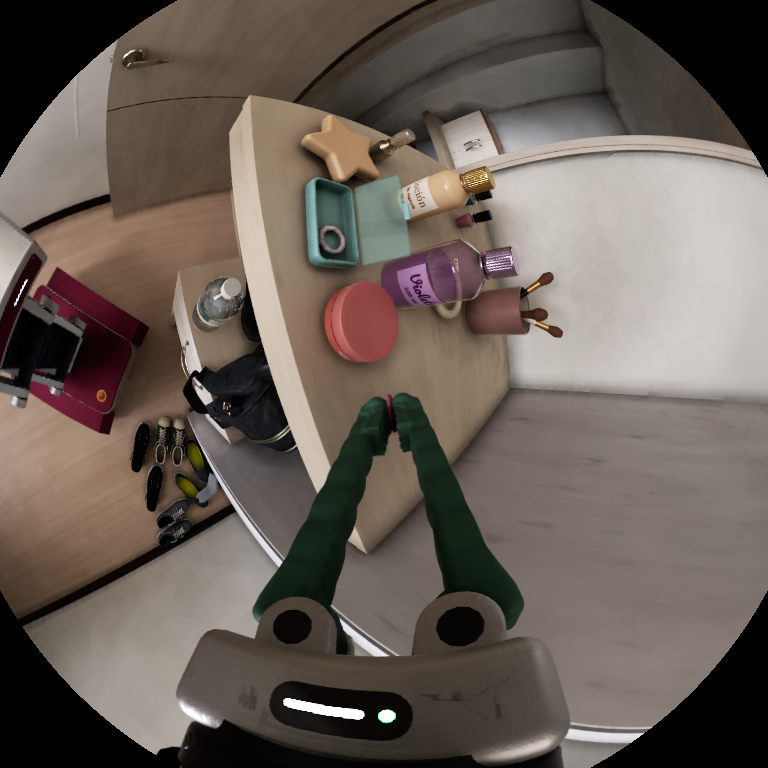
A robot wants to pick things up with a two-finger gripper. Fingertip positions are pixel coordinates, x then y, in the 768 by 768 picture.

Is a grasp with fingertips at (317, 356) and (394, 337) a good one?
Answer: Yes

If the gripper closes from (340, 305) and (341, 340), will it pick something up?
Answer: No

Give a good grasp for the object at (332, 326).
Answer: [[348, 273], [366, 374]]

